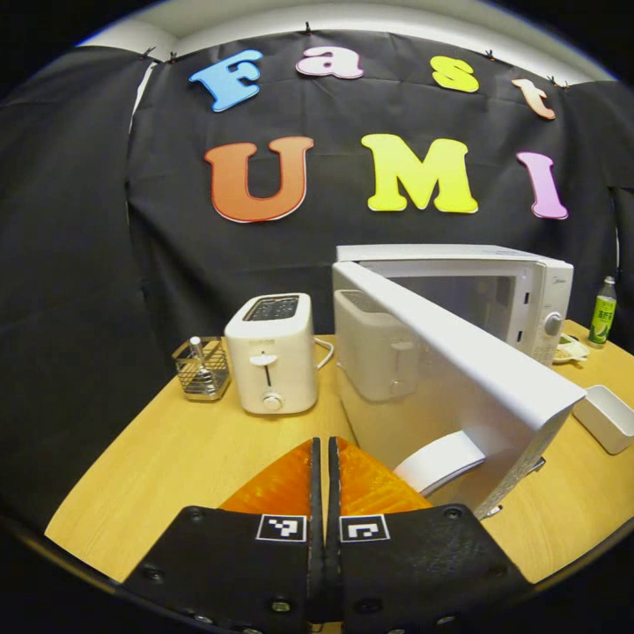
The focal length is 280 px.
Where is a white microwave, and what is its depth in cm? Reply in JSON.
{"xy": [499, 284], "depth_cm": 44.2}
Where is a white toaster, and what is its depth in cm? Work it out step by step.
Location: (269, 331)
Edge pixels: (231, 358), (312, 351)
Size in the image = √((312 − 231)² + (358 − 351)²) = 81 px
Actual size ≈ 11.5 cm
Distance from the camera = focal length × actual size / size in the image = 280 × 11.5 / 81 = 39.8 cm
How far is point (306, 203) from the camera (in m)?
0.706
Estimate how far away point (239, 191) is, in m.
0.667
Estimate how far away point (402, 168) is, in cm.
68.9
